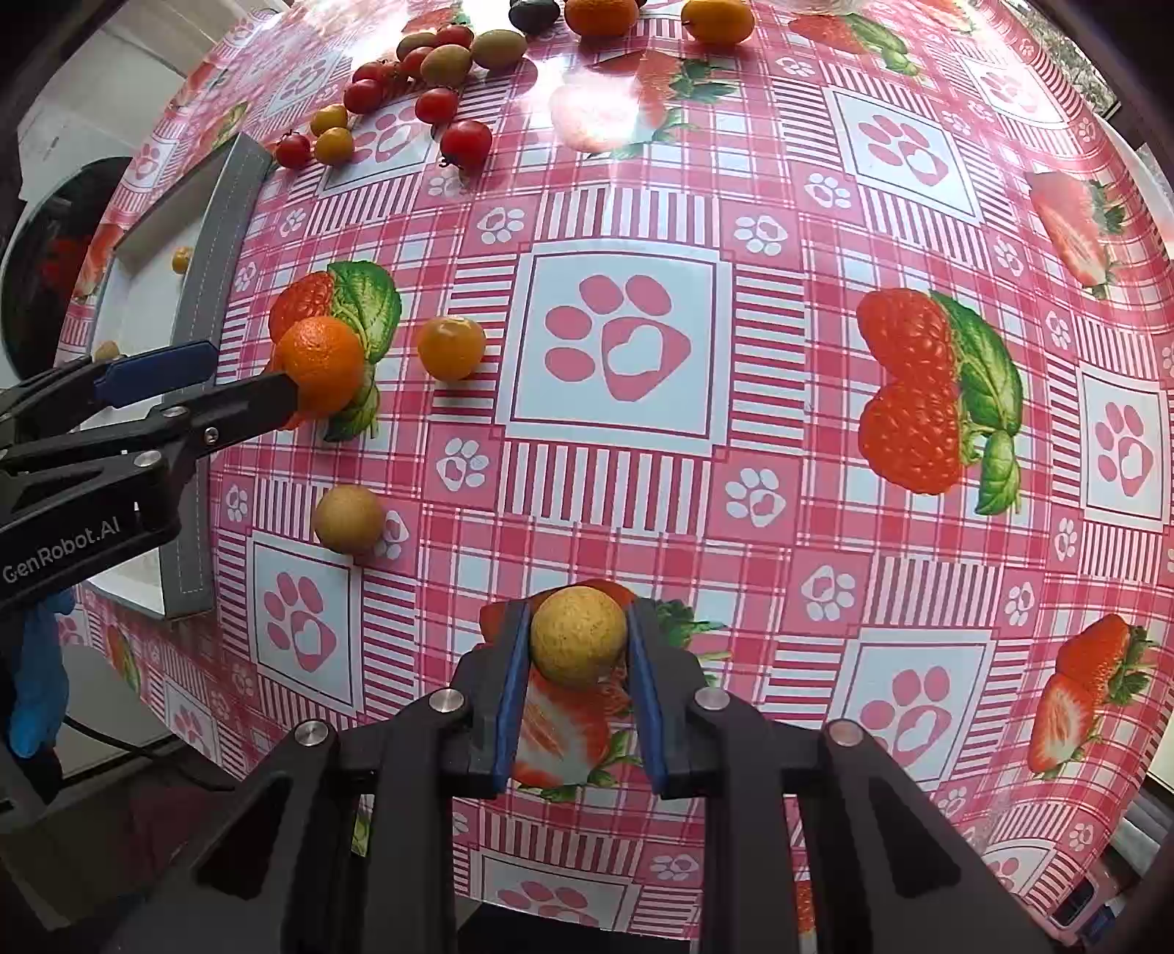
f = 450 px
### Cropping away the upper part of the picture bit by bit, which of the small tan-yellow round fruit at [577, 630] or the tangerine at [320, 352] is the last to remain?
the small tan-yellow round fruit

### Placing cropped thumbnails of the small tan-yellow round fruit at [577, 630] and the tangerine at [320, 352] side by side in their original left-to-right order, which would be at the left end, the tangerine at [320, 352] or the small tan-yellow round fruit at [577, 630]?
the tangerine

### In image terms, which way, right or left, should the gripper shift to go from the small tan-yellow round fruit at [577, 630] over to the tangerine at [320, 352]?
left

